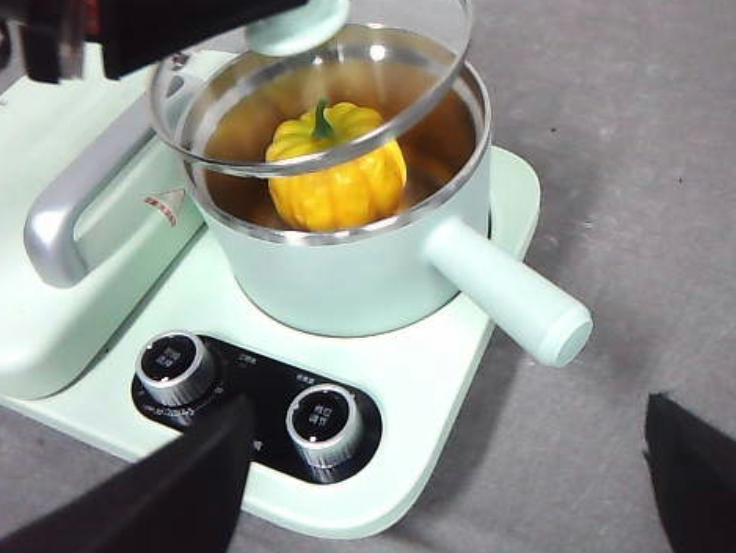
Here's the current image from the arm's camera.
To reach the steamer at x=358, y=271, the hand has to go left.
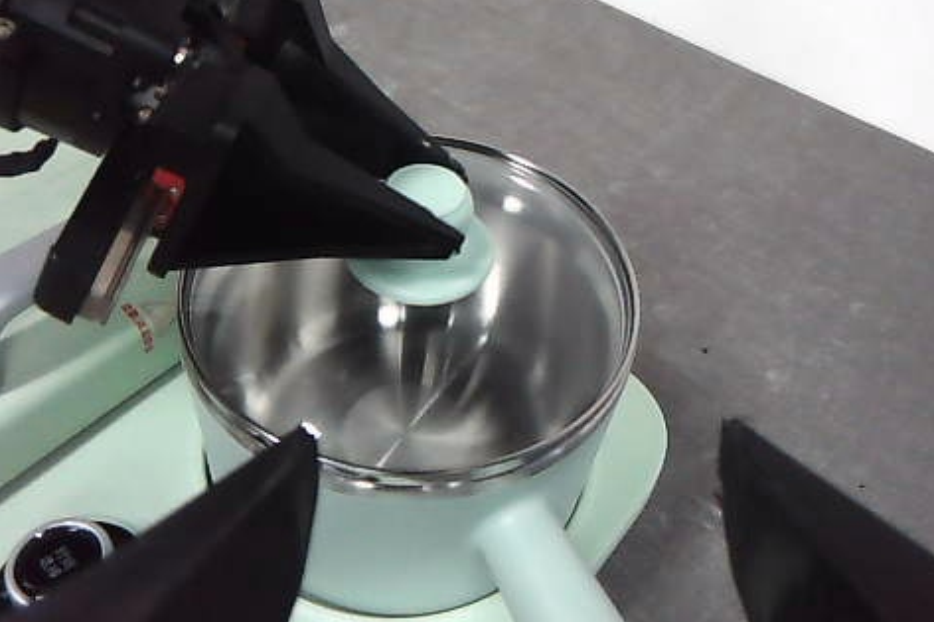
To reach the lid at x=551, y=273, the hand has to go right.
